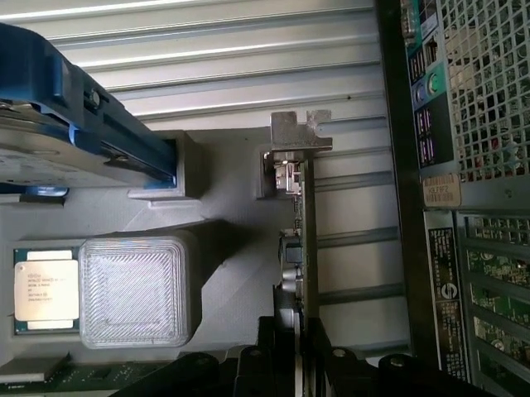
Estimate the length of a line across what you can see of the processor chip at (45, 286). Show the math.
Actual size ≈ 3.8 cm
Endpoints: (45, 261), (47, 323)
Size in pixels = √((47 − 45)² + (323 − 261)²) = 62 px
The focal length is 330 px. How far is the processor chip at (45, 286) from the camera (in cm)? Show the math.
Distance from the camera = focal length × actual size / size in pixels = 330 × 3.8 / 62 = 20.2 cm
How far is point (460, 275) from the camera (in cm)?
19.9
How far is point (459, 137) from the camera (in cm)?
16.2
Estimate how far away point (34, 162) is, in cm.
12.7
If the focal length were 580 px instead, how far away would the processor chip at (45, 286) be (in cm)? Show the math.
Distance from the camera = focal length × actual size / size in pixels = 580 × 3.8 / 62 = 35.5 cm
